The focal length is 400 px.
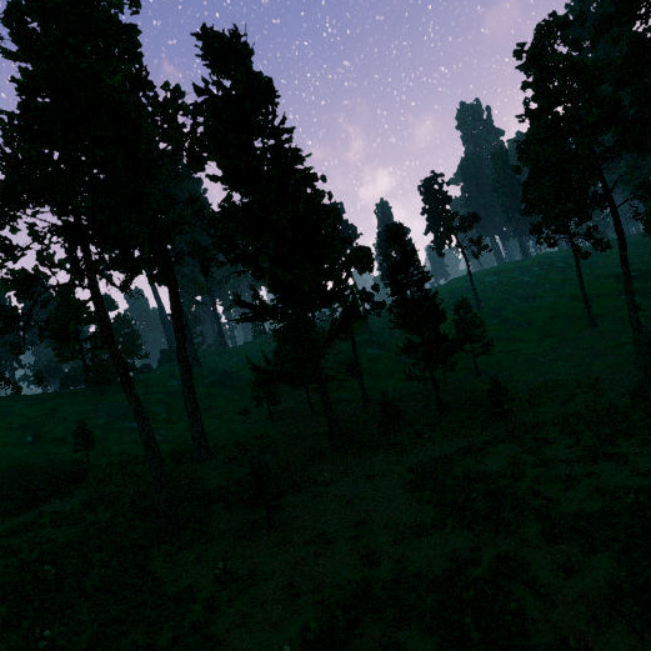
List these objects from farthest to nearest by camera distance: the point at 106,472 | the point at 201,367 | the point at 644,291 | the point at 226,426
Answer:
1. the point at 201,367
2. the point at 644,291
3. the point at 226,426
4. the point at 106,472

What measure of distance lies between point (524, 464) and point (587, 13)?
98607 mm

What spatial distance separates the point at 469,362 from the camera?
50.9m

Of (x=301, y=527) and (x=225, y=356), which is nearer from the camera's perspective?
(x=301, y=527)

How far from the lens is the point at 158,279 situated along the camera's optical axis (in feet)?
82.2

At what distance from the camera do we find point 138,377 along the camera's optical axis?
66.1m

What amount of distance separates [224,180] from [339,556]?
80.0 feet

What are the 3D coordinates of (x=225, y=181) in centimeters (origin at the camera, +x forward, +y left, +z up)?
(2858, 696, 1001)

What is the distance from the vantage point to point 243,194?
27237mm

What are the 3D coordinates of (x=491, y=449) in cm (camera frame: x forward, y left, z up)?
(2366, -1009, -754)

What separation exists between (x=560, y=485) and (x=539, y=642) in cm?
860

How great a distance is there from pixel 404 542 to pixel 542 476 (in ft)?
24.0

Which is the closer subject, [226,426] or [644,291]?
[226,426]

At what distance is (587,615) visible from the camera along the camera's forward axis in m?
9.85

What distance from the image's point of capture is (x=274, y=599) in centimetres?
1390

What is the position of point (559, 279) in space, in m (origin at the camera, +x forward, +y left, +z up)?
(69.49, -41.47, 8.08)

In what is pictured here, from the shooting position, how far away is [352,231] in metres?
79.2

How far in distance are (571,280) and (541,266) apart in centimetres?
1024

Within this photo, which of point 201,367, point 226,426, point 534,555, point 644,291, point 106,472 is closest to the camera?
point 534,555

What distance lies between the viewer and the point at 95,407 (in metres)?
48.6

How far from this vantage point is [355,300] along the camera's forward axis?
31.1m

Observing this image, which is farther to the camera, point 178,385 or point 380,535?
point 178,385

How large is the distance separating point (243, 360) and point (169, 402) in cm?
2042
